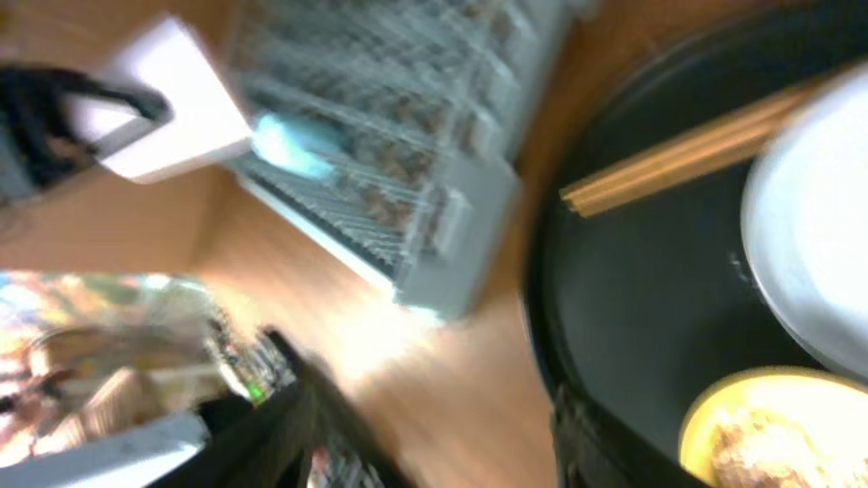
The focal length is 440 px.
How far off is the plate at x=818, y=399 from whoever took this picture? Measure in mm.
It's roughly 243 mm from the lens.
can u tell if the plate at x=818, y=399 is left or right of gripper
Easy: right.
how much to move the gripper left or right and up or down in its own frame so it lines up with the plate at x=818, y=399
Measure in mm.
It's 216 mm to the right and 110 mm down.
